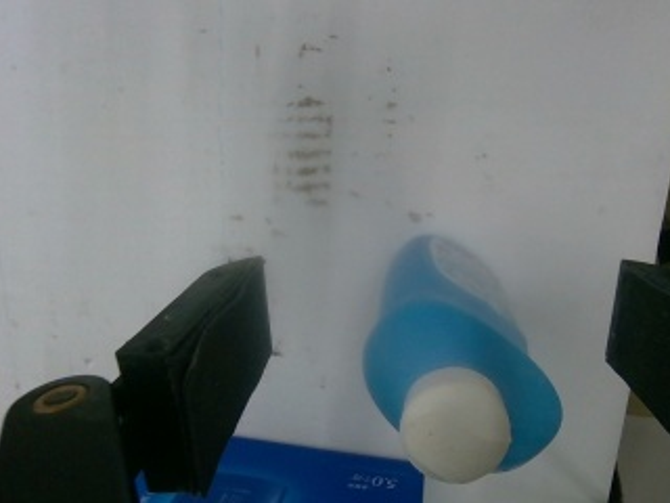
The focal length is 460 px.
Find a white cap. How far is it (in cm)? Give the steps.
Location: (453, 422)
Endpoints: (403, 443), (506, 408)
Size in pixels = sqrt((506 - 403)^2 + (443 - 408)^2) = 109 px
True size ≈ 3.2 cm
Depth = focal length * true size / size in pixels = 460 * 3.2 / 109 = 13.5 cm
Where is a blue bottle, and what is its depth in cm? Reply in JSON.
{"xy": [463, 392], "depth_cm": 13.4}
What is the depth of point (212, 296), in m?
0.080
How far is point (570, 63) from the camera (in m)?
0.285
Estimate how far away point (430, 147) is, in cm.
30.2
